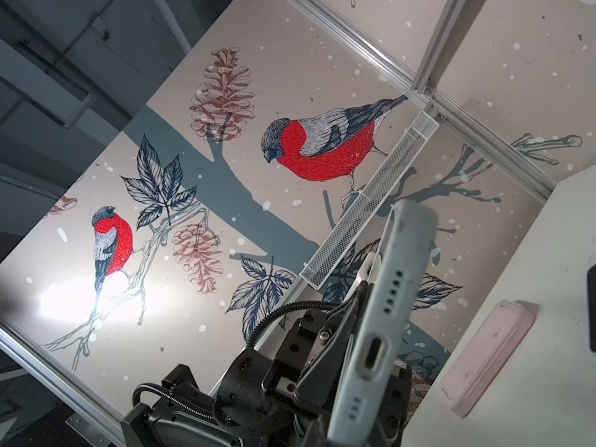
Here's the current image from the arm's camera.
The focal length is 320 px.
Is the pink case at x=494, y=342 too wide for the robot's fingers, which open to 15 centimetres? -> No
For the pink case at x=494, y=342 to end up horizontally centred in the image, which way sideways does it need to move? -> Left
